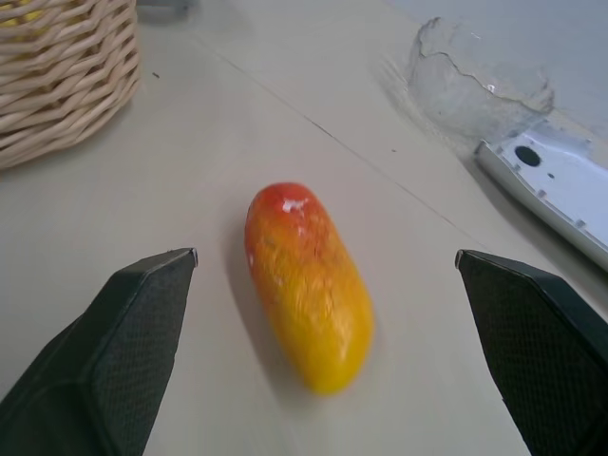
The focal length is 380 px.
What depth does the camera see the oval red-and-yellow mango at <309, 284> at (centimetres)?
18.2
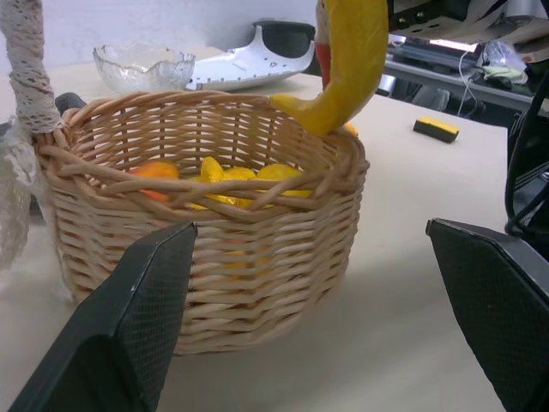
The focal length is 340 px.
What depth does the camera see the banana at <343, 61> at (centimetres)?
15.5
